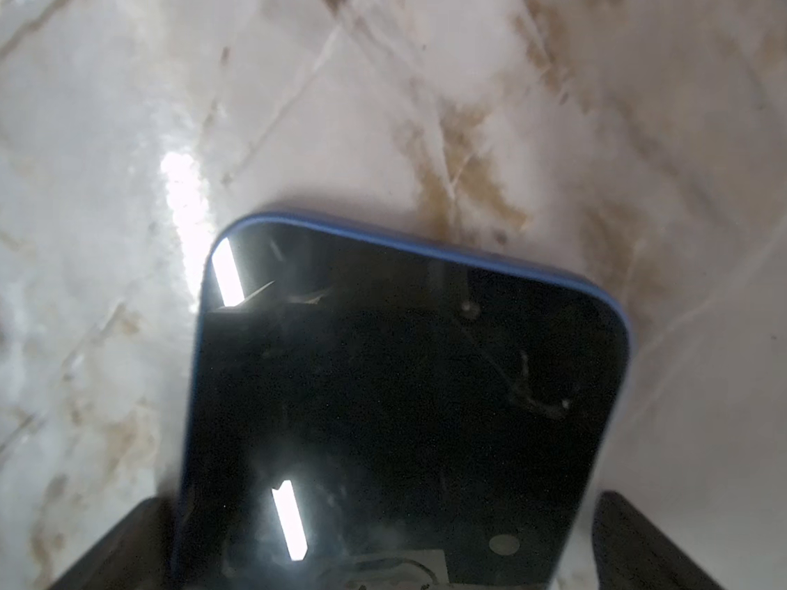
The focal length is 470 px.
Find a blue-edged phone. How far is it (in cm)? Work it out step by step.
Location: (409, 373)
Edge pixels: (188, 430), (590, 474)
Size in the image = √((590 - 188)² + (474 - 430)²) = 404 px
Physical size ≈ 7.2 cm
Distance from the camera = focal length × physical size / size in the image = 470 × 7.2 / 404 = 8.4 cm
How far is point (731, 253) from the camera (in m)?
0.084
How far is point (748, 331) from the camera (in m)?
0.087
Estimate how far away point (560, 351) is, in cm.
7.9
